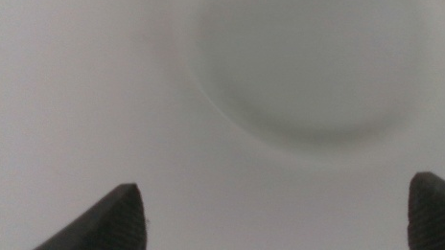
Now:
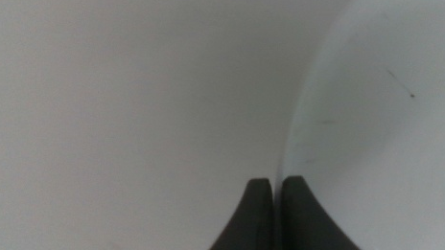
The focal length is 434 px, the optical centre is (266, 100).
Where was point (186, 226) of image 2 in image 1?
out of view
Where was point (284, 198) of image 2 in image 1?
on the gripper
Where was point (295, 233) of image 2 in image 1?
on the gripper
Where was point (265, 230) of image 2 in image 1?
on the gripper
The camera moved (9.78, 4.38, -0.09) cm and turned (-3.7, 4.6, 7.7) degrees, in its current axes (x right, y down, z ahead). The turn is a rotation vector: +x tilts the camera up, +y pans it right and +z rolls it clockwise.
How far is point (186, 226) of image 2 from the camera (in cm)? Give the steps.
Same point in image 1: out of view, so can't triangulate
Depth ≈ 25.4 cm
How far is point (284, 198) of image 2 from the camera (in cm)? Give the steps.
Same point in image 1: it moves with the camera, so can't triangulate
Depth ≈ 10.4 cm
